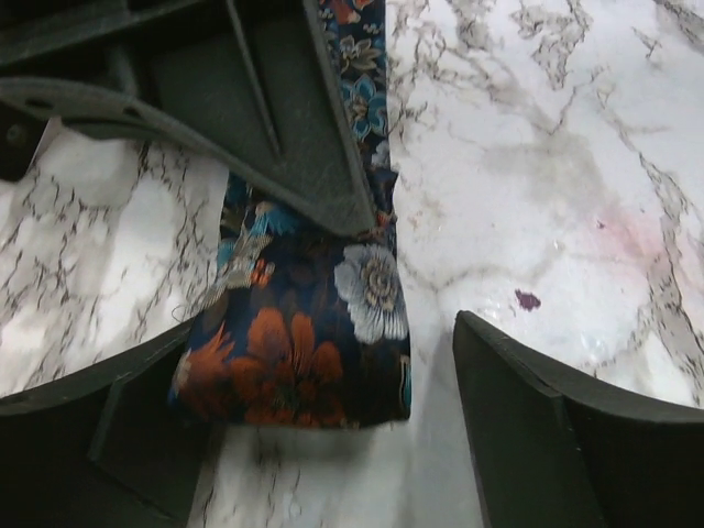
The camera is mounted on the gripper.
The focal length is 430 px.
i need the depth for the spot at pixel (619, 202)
About 18.0 cm.
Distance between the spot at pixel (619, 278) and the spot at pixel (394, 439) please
Around 10.5 cm.
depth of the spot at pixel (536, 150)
It's 19.4 cm away.
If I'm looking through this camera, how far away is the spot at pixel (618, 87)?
Maybe 21.4 cm.
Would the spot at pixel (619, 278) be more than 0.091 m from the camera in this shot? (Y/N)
Y
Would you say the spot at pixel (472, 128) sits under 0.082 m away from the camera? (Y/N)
N
